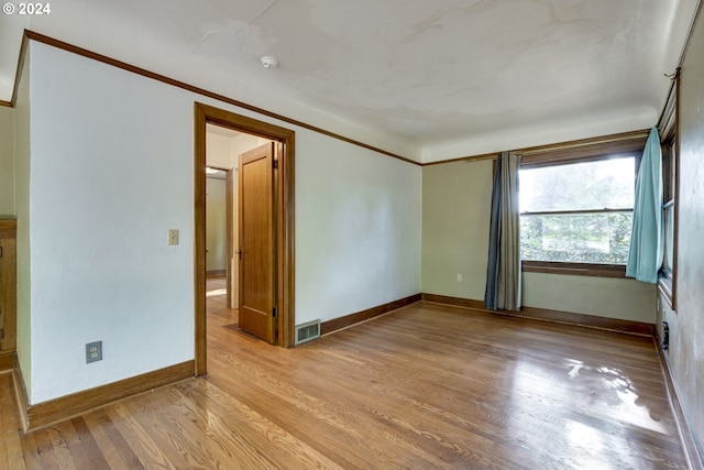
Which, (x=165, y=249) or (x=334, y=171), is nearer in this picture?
(x=165, y=249)

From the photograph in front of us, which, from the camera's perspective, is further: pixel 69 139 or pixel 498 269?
pixel 498 269

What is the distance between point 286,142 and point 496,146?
119 inches

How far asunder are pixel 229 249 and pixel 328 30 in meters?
3.66

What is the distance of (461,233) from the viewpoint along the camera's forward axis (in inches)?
196

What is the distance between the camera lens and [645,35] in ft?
7.30

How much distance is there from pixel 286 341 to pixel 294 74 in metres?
2.48

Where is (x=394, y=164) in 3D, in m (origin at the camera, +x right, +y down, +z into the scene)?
(0.62, -1.02, 4.79)

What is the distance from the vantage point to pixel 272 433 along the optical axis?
6.24ft

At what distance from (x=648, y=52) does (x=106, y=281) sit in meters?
4.15

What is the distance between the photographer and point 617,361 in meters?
2.94

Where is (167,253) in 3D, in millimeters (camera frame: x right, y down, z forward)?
(-1355, 137, 2420)

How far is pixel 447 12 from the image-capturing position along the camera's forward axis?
2000mm

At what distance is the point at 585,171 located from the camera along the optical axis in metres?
4.07

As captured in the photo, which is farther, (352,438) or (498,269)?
(498,269)

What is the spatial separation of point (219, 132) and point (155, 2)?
277cm

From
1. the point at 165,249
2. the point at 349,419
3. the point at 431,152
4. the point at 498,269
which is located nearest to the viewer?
the point at 349,419

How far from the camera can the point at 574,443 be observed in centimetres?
182

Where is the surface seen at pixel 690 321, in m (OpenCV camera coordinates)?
(1.84, 0.47, 1.79)

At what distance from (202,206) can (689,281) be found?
124 inches

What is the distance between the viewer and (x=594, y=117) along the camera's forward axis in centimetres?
381

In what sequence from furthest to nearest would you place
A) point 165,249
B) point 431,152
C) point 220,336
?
1. point 431,152
2. point 220,336
3. point 165,249

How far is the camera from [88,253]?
6.83 ft
